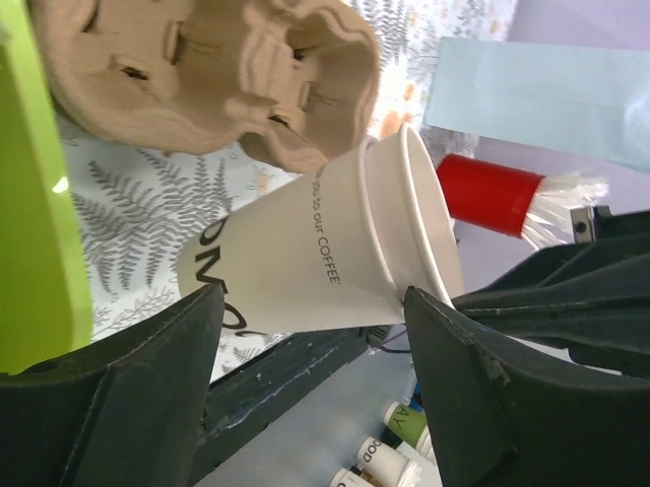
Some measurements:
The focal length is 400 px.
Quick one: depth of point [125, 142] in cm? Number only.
17.0

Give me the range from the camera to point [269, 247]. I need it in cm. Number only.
16.5

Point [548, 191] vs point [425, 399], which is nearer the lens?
point [425, 399]

